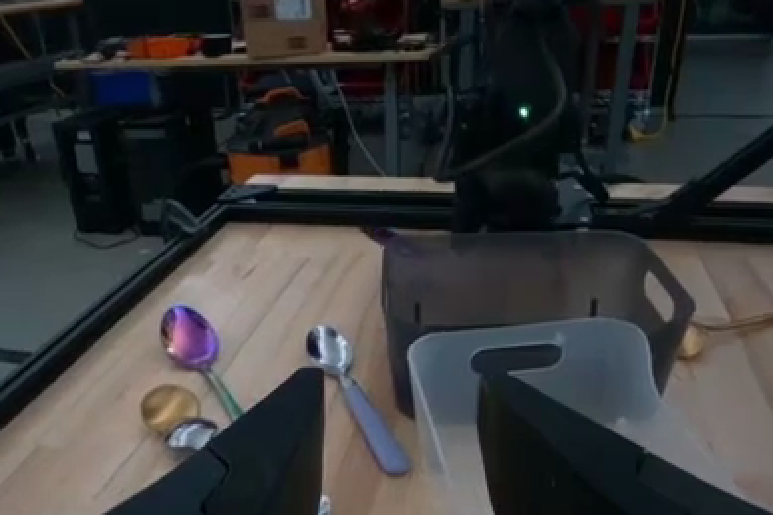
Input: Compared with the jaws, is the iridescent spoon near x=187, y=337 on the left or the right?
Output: left
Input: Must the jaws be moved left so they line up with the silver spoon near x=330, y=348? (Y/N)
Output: Y
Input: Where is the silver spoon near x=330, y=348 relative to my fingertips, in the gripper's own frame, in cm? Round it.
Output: left 3 centimetres, down 15 centimetres, forward 36 centimetres
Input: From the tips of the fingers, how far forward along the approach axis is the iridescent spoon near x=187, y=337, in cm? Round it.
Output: 37 centimetres
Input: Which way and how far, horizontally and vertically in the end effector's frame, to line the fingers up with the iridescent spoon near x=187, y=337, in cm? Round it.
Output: left 14 centimetres, down 15 centimetres
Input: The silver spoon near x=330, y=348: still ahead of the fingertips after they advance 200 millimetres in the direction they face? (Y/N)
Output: Y
